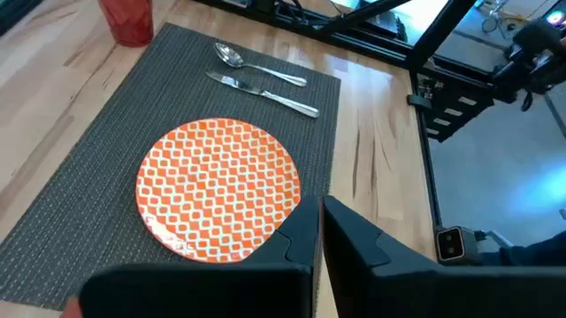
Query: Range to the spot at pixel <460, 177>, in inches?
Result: 69.5 in.
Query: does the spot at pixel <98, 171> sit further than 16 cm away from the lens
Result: Yes.
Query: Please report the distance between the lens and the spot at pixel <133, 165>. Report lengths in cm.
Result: 38.7 cm.
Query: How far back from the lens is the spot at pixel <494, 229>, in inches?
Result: 64.2 in.
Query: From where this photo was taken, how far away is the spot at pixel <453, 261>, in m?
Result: 0.412 m.
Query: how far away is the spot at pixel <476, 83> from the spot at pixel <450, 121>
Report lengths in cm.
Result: 12.9 cm.
